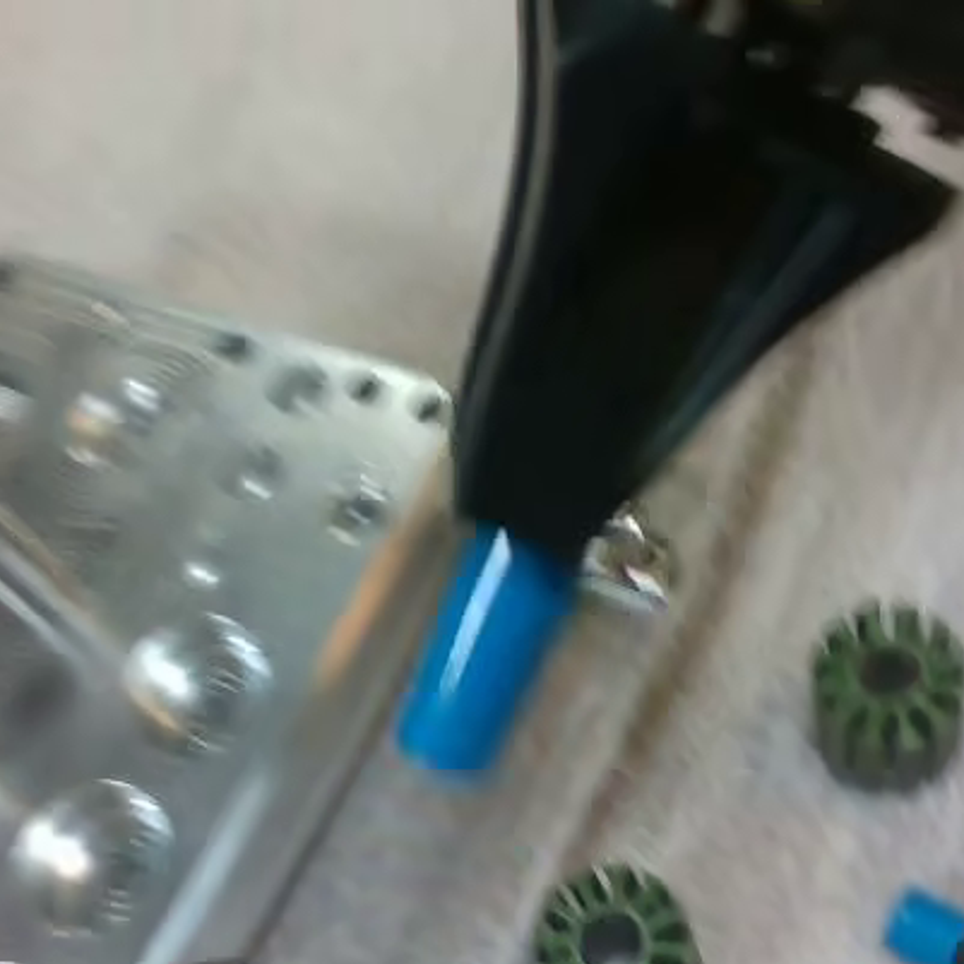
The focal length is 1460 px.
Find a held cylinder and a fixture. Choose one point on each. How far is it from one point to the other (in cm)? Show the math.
Held cylinder: pixel (479, 650), depth ≈ 19.8 cm
Fixture: pixel (58, 676), depth ≈ 39.0 cm
Gap in the image plane ≈ 12.0 cm
Depth gap = 39.0 - 19.8 = 19.2 cm
Distance = sqrt(gap in the image plane^2 + depth gap^2) = sqrt(12.0^2 + 19.2^2) = 22.6 cm
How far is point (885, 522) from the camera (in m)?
0.42
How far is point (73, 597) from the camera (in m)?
0.40
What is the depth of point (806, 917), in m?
0.38
